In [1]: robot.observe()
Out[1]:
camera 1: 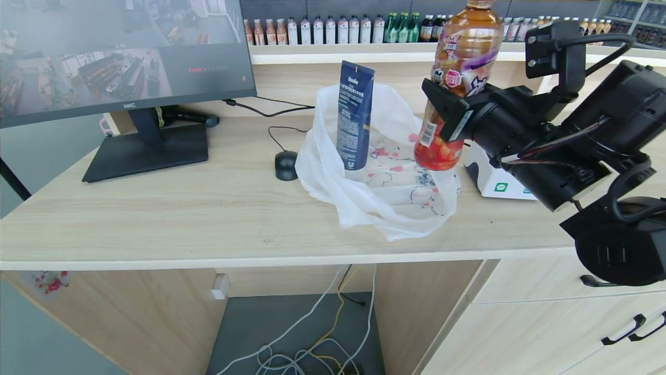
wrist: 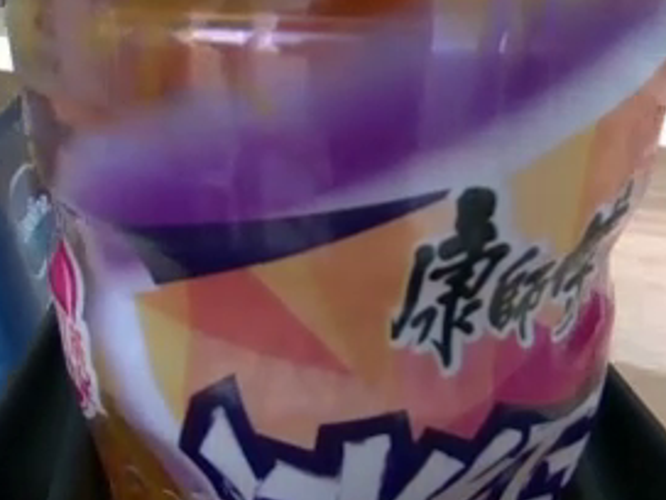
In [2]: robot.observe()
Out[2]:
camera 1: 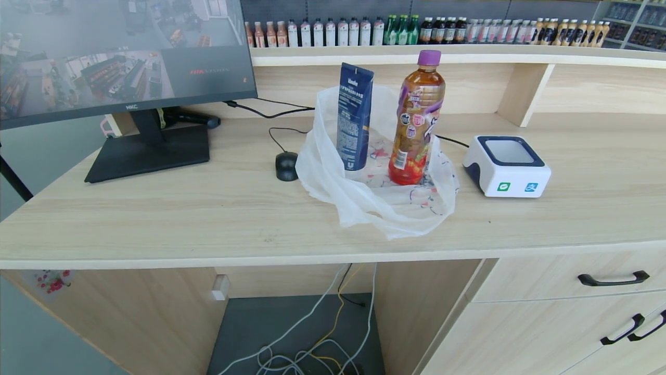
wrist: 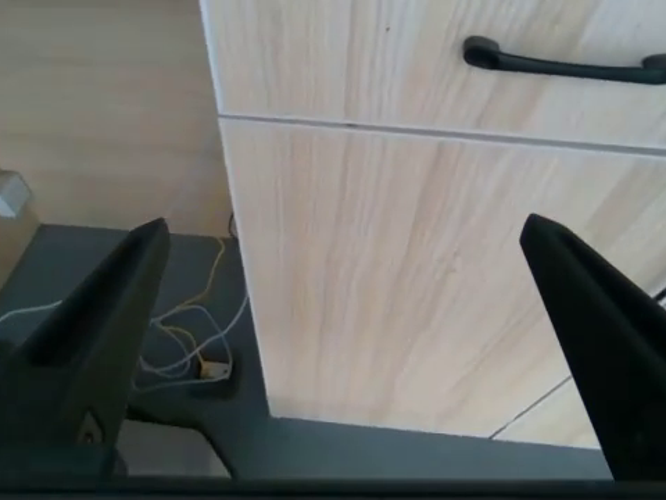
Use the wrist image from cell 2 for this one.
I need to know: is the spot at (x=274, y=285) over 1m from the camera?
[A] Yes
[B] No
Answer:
[B]
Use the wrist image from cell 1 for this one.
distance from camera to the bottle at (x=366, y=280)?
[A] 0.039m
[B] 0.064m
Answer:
[B]
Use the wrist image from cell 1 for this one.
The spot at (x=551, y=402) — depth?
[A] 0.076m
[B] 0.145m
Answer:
[A]
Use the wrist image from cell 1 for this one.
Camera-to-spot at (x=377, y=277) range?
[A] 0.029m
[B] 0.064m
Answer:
[B]
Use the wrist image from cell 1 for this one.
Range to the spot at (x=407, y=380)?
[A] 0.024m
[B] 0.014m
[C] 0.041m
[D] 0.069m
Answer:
[D]
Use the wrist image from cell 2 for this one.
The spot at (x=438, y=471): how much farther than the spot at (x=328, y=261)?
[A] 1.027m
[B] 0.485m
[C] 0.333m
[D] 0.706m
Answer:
[B]
